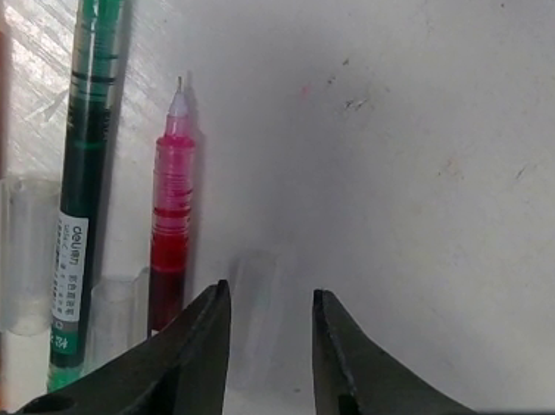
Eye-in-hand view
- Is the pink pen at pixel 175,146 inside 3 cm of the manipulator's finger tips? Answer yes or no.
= No
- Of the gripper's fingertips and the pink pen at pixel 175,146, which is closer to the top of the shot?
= The pink pen at pixel 175,146
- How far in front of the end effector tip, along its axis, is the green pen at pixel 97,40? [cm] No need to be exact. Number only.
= 3
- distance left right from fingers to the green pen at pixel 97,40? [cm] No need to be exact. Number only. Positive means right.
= -4
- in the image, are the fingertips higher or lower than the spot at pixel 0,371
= Higher
